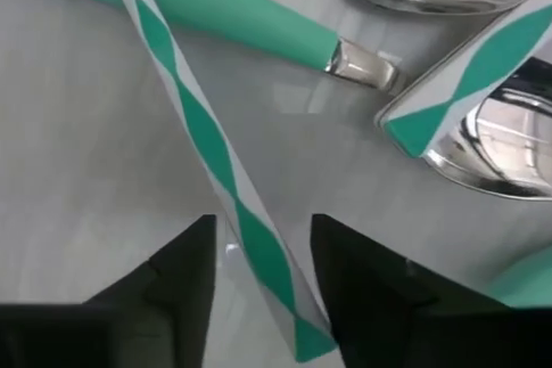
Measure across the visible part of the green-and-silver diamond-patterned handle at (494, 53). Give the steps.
Physical size ≈ 1.1 cm
Edge pixels: (479, 36), (511, 72)
Size in the image = √((511 - 479)² + (72 - 36)²) = 48 px
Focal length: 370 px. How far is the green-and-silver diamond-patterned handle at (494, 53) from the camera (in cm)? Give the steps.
Depth = focal length × physical size / size in the image = 370 × 1.1 / 48 = 8.5 cm
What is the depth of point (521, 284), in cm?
11.1
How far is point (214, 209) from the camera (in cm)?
11.2
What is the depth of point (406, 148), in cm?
9.1
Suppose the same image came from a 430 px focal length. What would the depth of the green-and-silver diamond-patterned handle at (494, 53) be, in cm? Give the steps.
Depth = focal length × physical size / size in the image = 430 × 1.1 / 48 = 9.9 cm
